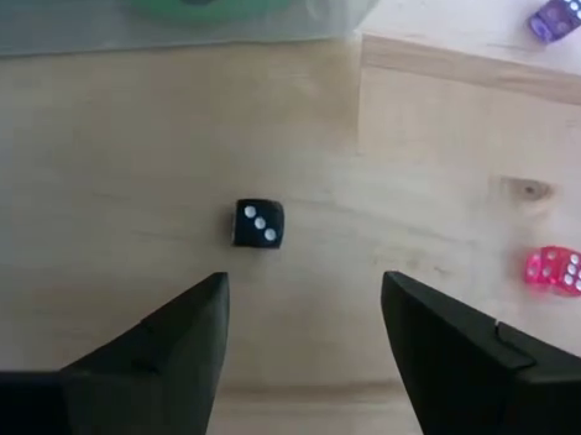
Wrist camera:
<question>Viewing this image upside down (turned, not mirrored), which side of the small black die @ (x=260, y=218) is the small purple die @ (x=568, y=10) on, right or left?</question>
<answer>Left.</answer>
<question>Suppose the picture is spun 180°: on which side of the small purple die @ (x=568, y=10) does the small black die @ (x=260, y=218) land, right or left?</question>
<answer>Right.</answer>
